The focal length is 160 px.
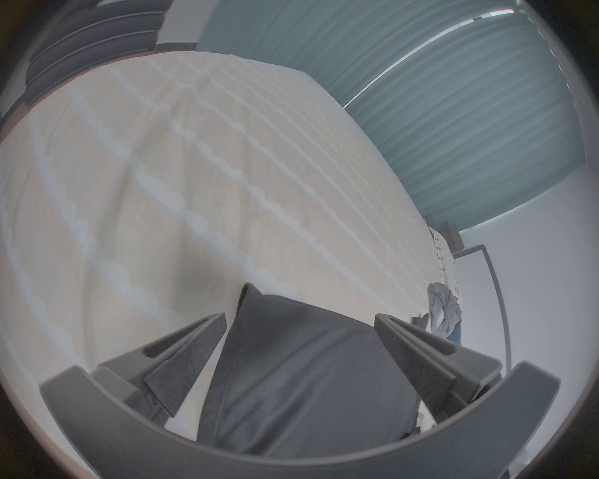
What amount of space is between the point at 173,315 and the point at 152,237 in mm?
64

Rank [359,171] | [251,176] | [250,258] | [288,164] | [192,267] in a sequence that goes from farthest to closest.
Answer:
1. [359,171]
2. [288,164]
3. [251,176]
4. [250,258]
5. [192,267]

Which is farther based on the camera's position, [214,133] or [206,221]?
[214,133]

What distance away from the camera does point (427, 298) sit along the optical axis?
51.0 cm

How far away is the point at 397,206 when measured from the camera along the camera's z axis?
23.58 inches

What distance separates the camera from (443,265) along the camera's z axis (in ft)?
3.099

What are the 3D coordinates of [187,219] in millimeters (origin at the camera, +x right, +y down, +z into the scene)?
(-99, -18, 126)

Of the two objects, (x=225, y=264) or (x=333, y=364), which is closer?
(x=225, y=264)

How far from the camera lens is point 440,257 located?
1003mm

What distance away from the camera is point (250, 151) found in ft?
0.664

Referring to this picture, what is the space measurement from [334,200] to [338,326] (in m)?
0.210

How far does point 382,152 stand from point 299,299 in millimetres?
1519

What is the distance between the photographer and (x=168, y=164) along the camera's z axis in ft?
0.417

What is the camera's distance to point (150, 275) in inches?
3.74

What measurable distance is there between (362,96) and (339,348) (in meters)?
1.542

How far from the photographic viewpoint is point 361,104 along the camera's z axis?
1.003m

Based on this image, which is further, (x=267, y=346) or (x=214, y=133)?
(x=214, y=133)

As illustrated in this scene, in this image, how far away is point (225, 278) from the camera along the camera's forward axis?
0.133m

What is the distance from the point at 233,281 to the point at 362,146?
0.750 meters

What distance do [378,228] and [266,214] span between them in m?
0.307

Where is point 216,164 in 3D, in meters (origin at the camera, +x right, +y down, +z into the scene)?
(-0.093, -0.086, 0.163)

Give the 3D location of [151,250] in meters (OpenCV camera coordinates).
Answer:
(-0.116, 0.009, 0.100)

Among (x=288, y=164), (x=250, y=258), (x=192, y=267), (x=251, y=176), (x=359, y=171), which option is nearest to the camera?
(x=192, y=267)
